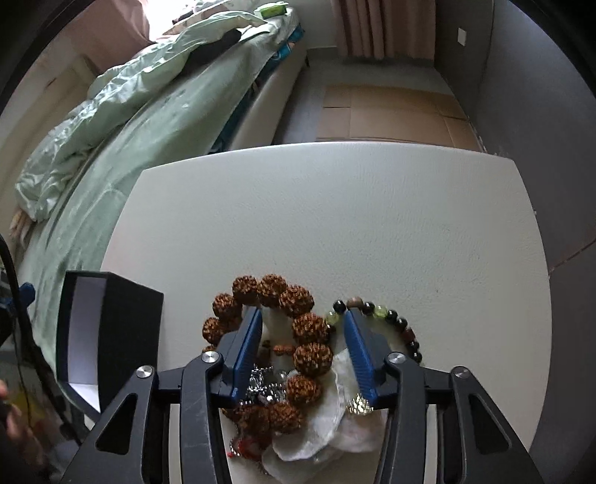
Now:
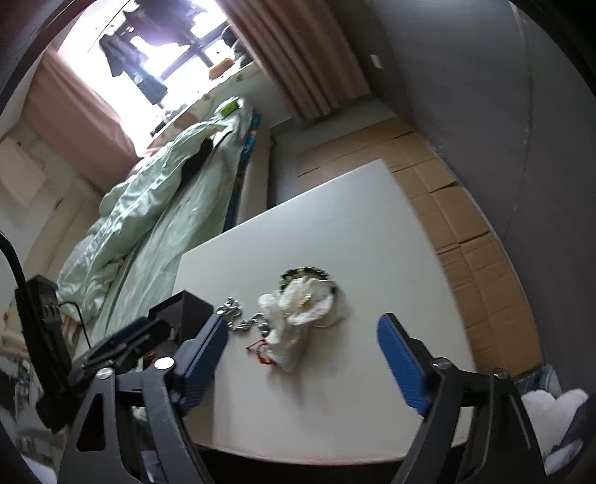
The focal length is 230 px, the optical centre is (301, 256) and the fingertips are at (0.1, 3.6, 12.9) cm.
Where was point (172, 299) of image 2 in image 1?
[96, 273]
